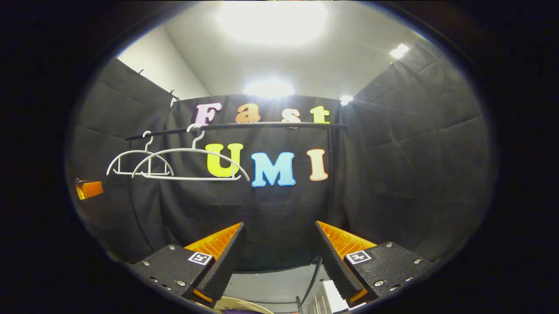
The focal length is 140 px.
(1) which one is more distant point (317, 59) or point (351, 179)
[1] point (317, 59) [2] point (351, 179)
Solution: 1
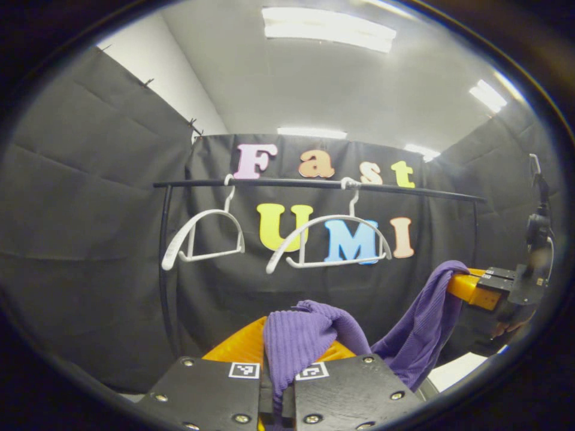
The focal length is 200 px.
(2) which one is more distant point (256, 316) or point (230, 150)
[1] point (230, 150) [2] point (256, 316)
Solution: 1
